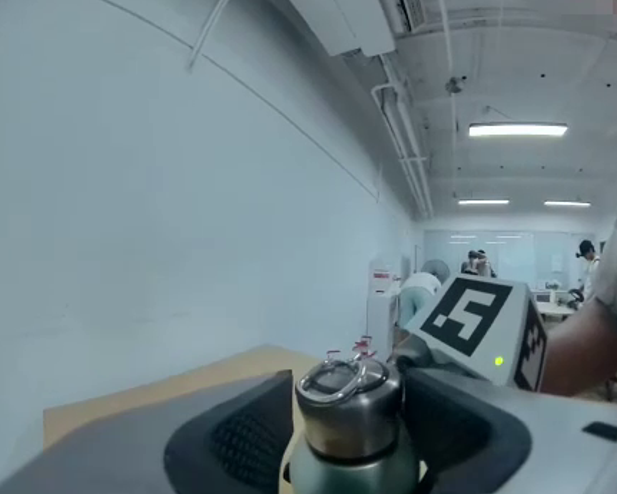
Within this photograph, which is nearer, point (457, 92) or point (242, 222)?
point (242, 222)

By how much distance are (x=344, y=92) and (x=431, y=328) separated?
8.630 ft

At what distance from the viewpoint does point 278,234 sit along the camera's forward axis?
131.5 centimetres

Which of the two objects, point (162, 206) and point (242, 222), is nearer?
point (162, 206)

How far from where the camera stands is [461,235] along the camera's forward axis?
4.634 m

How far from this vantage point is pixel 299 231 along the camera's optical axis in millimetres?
1488

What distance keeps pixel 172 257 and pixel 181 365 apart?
437mm

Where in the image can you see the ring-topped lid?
[345,398]

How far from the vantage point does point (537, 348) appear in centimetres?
8.2

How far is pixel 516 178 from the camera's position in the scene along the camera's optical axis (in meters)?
3.628

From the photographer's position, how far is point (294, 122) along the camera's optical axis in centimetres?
141.7

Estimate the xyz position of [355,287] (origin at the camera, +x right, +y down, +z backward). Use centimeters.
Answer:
(49.7, 42.9, -223.4)

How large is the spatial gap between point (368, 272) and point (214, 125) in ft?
7.269

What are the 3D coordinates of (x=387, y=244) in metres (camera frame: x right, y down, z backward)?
(1.236, -0.055, -3.256)

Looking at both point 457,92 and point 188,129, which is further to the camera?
point 457,92

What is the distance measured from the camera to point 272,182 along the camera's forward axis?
1274mm

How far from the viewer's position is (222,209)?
1.009 m

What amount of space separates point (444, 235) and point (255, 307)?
534.1cm
